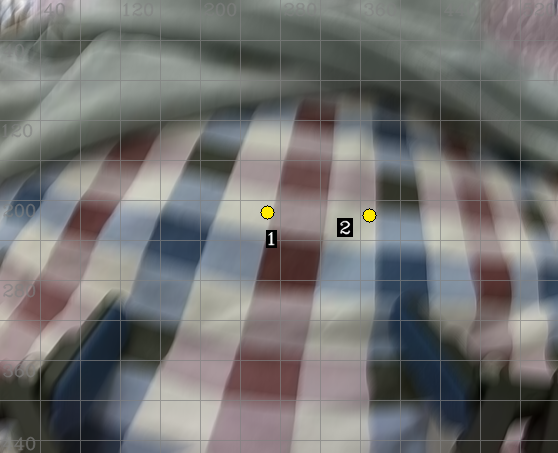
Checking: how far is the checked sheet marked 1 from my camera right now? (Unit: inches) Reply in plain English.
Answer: I'd estimate 5.8 inches.
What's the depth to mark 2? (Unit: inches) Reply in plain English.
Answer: Somewhere near 5.8 inches.
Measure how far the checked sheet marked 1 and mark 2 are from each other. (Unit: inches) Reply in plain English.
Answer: approx 1.9 inches
